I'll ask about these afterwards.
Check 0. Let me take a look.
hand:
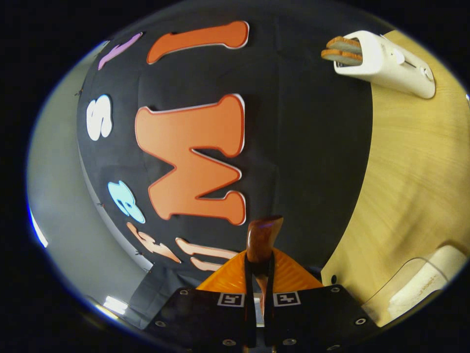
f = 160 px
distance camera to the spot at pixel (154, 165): 41.7 cm
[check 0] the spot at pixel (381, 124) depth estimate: 27.5 cm
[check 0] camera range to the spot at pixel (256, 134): 33.7 cm
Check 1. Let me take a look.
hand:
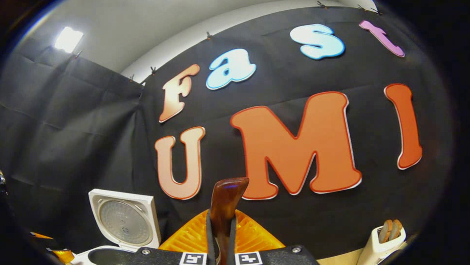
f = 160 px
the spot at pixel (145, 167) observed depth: 67.6 cm
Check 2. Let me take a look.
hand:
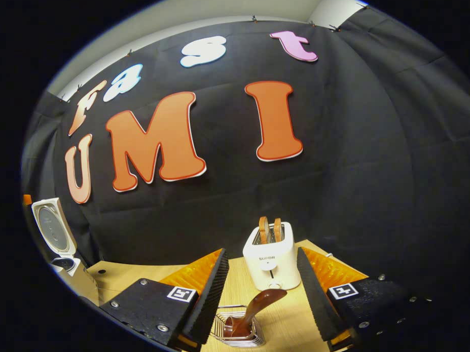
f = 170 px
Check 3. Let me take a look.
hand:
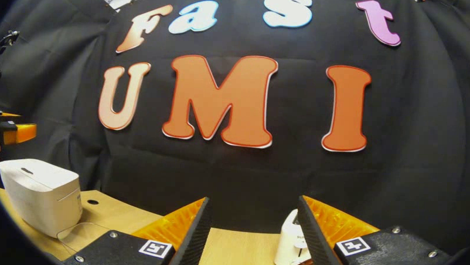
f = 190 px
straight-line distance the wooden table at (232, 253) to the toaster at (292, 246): 22.6 cm
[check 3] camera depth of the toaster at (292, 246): 35.4 cm
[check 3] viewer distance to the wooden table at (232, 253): 47.8 cm
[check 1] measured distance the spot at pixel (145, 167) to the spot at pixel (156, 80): 65.9 cm
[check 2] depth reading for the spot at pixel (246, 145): 48.8 cm
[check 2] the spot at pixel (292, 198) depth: 52.6 cm
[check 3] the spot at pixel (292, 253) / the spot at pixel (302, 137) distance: 38.2 cm
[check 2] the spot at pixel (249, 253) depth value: 33.2 cm
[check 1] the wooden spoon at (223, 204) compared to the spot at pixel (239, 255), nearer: the spot at pixel (239, 255)
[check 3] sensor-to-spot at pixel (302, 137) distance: 54.3 cm
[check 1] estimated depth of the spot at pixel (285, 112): 42.9 cm
